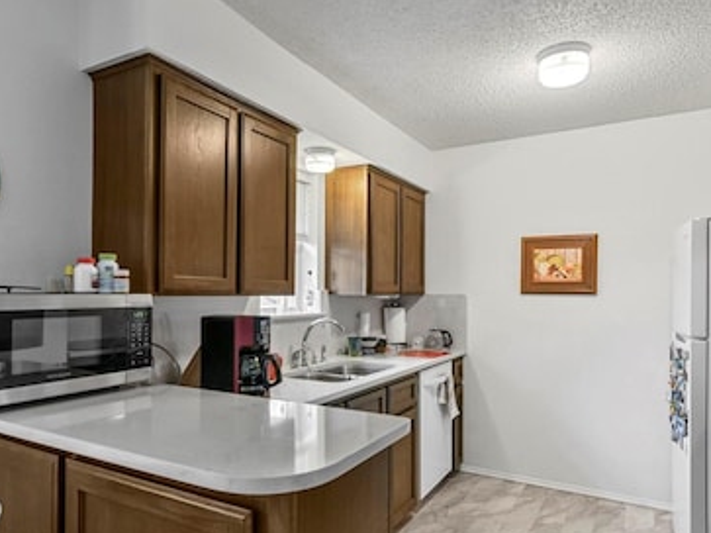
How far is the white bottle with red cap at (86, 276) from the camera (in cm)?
177.8
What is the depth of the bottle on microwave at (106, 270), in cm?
180.5
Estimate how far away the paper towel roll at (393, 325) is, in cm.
424.2
